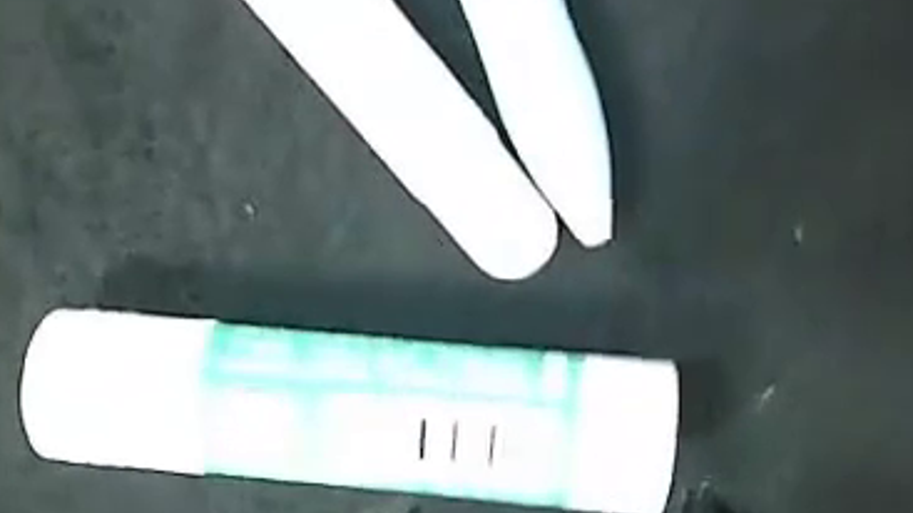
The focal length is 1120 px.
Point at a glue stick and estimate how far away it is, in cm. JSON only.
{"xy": [352, 412], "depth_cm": 14.5}
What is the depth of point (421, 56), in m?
0.131
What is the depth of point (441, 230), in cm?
14.5
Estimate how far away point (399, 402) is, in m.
0.145
